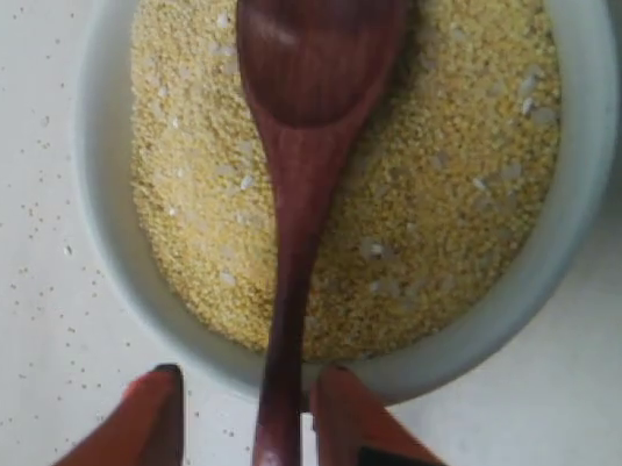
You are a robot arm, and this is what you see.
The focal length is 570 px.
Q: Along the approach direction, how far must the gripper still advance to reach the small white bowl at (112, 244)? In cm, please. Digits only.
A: 4.6
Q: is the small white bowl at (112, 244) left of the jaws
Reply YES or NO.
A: YES
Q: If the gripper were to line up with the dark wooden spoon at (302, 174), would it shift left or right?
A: right
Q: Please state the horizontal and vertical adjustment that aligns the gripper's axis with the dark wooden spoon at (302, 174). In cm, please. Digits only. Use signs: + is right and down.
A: 1.0, -4.4
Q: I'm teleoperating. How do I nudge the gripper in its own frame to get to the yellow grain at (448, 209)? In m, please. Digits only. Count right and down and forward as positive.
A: 0.040, -0.038, 0.015
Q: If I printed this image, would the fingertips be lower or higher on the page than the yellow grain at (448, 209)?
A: lower
